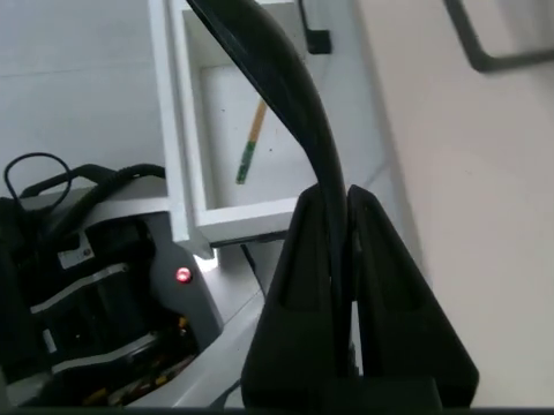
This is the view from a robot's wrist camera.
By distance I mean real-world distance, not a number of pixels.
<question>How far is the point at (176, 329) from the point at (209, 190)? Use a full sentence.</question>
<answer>The distance from the point at (176, 329) to the point at (209, 190) is 36.2 centimetres.</answer>
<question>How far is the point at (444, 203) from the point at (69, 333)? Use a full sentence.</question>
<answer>The distance from the point at (444, 203) to the point at (69, 333) is 71.1 centimetres.</answer>
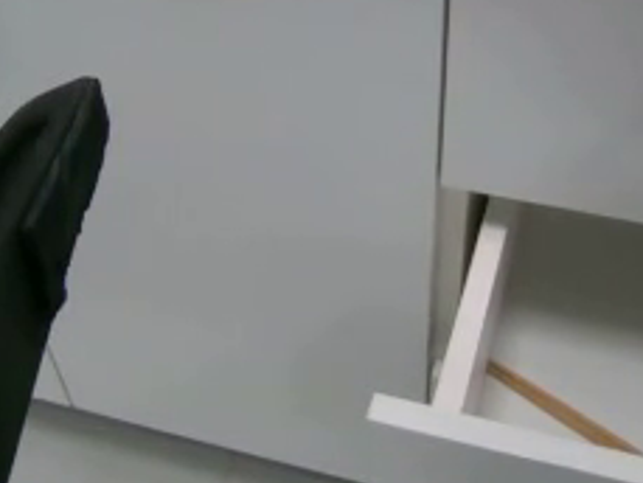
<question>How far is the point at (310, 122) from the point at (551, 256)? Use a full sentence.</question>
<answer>The distance from the point at (310, 122) to the point at (551, 256) is 28.0 centimetres.</answer>
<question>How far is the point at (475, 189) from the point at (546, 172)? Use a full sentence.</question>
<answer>The distance from the point at (475, 189) to the point at (546, 172) is 5.0 centimetres.</answer>
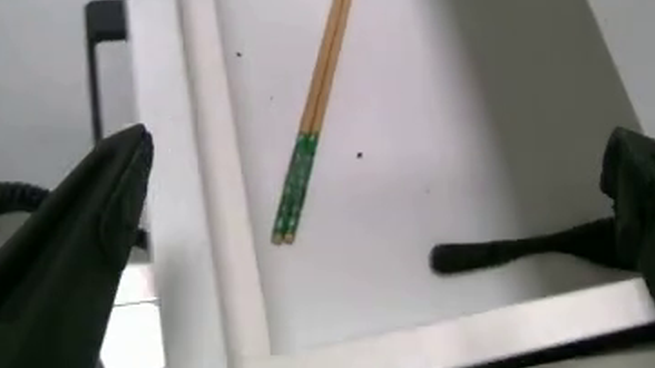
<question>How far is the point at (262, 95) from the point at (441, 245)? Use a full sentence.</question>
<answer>The distance from the point at (262, 95) to the point at (441, 245) is 15.0 centimetres.</answer>
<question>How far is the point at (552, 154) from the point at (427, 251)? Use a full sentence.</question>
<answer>The distance from the point at (552, 154) to the point at (427, 251) is 11.8 centimetres.</answer>
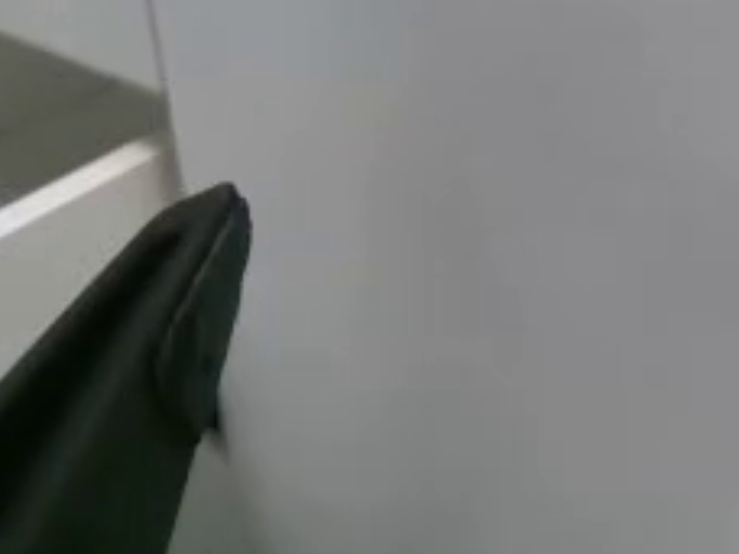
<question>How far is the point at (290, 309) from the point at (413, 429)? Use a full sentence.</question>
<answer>The distance from the point at (290, 309) to the point at (413, 429) is 7.4 centimetres.</answer>
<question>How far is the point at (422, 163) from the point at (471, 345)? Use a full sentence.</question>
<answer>The distance from the point at (422, 163) to the point at (471, 345) is 7.7 centimetres.</answer>
